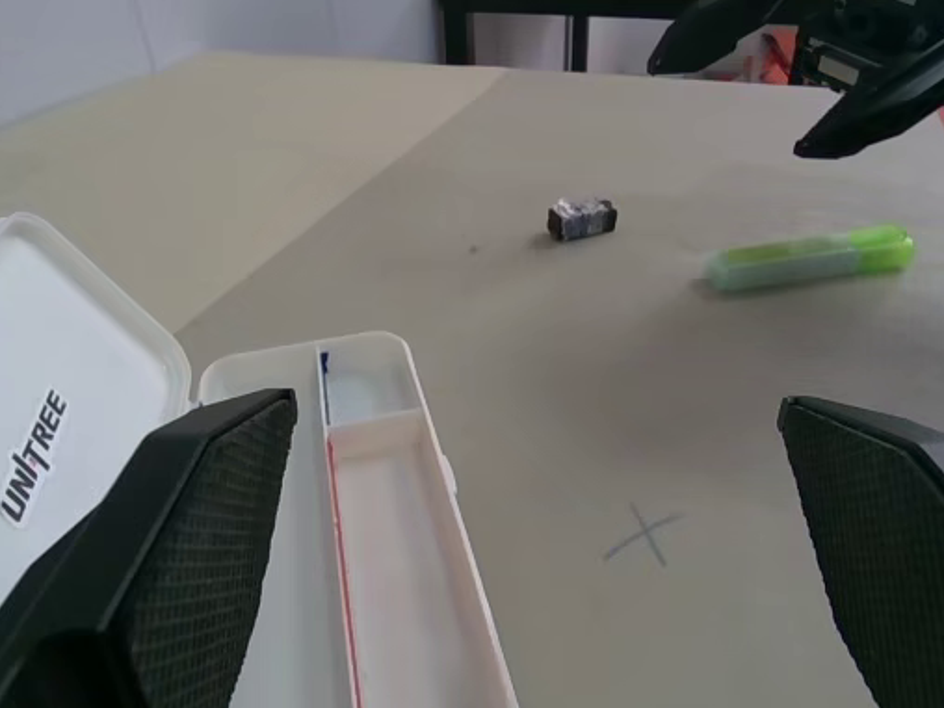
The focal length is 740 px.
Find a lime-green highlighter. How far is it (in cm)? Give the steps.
Pixel: (812, 257)
Edge pixels: (704, 274), (912, 245)
Apparent size = sqrt((912 - 704)^2 + (274 - 245)^2) = 210 px
Actual size: about 11.2 cm
Depth = focal length * actual size / apparent size = 740 * 11.2 / 210 = 39.5 cm
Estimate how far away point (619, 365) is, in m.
0.31
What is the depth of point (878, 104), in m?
0.28
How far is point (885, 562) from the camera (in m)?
0.08
